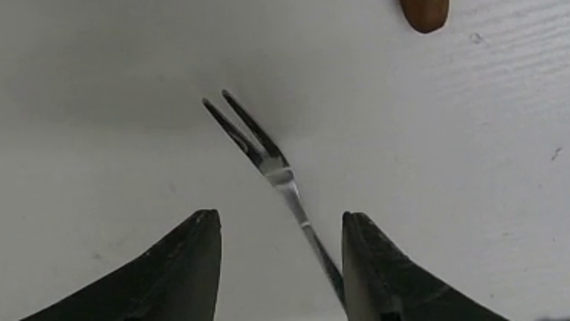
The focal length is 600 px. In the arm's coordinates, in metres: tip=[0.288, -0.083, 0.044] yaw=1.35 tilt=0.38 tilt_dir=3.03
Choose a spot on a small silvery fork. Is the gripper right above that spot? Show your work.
Small silvery fork: at (278, 175)
Where the gripper would land: (284, 158)
Error right in the image ≈ -0.002 m
Error up in the image ≈ -0.006 m
Image right, in the arm's axes = (cos(yaw), sin(yaw)) = (cos(1.35), sin(1.35)) = (0.219, 0.976)
Image up, in the arm's axes = (-sin(yaw), cos(yaw)) = (-0.976, 0.219)
Move = error right × image right + error up × image up = -0.002 × (0.219, 0.976) + (-0.006) × (-0.976, 0.219) = (0.005, -0.003) m
New position = tip + move = (0.288, -0.083) + (0.005, -0.003) = (0.293, -0.086) m
Distance to move = √(0.005² + (-0.003)²) = 0.006 m
Lined up (within 0.02 m)? 0.006 < 0.02, so yes
